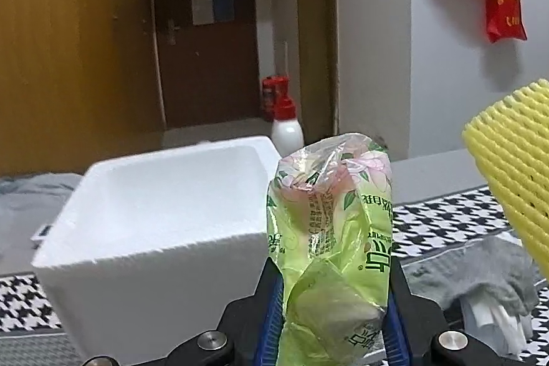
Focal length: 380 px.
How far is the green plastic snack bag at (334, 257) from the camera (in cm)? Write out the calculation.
Physical span ≈ 3.6 cm
Opposite edges: (271, 259), (389, 256)
Span in the image = √((389 − 271)² + (259 − 256)²) = 118 px
Depth = focal length × physical span / span in the image = 380 × 3.6 / 118 = 11.6 cm
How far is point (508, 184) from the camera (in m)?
0.189
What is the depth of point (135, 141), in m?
2.103
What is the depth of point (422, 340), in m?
0.081
